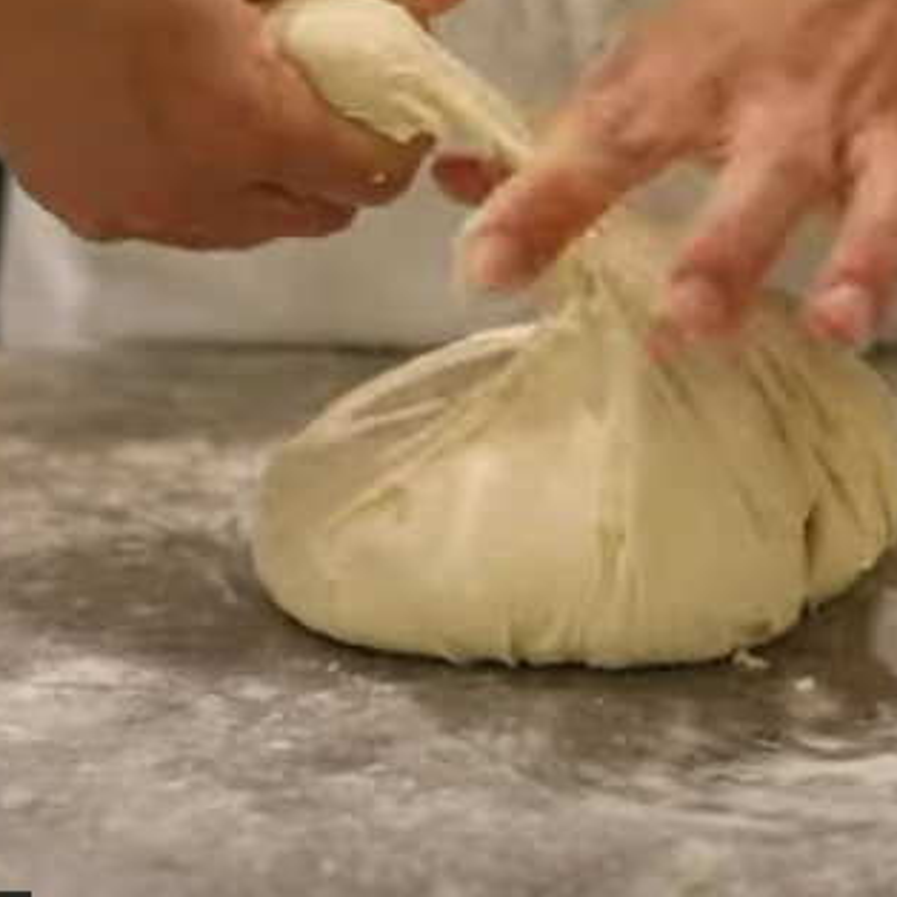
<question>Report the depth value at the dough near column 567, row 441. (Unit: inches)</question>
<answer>52.7</answer>
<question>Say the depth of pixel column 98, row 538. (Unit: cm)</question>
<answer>140.6</answer>
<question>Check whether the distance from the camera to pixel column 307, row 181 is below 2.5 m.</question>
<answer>yes</answer>
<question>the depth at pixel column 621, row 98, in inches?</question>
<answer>51.5</answer>
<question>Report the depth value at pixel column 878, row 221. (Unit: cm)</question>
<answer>127.9</answer>
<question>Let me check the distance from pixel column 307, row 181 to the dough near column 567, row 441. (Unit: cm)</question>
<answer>10.3</answer>
